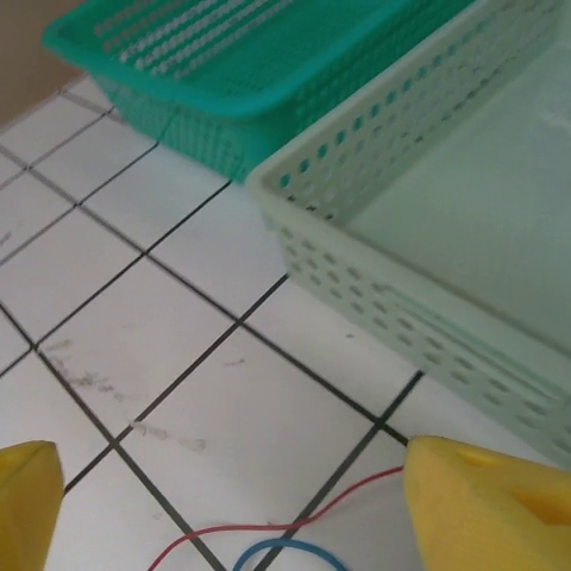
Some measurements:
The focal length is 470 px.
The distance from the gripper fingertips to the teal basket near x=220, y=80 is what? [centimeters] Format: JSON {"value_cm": 44.5}
